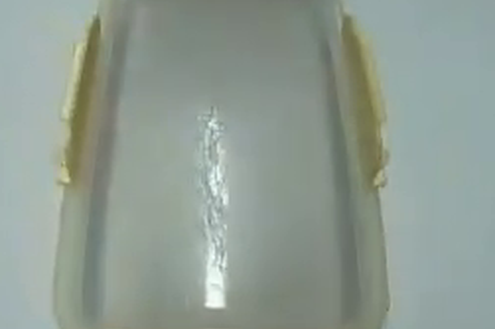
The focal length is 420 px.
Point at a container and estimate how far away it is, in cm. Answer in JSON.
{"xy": [219, 255], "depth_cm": 13.6}
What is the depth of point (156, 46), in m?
0.170
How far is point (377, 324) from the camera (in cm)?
13.5
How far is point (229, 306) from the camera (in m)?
0.129
